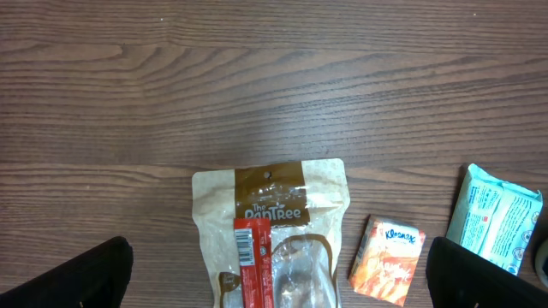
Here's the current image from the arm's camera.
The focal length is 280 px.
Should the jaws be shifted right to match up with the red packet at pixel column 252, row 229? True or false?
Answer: False.
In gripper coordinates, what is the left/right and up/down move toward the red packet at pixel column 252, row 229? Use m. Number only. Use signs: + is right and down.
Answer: [-0.020, 0.100]
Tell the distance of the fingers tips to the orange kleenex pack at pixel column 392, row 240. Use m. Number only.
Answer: 0.208
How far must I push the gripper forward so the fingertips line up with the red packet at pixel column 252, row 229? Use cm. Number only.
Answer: 12.7
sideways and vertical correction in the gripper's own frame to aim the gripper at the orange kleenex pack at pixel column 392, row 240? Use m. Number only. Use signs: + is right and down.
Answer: [0.113, 0.117]
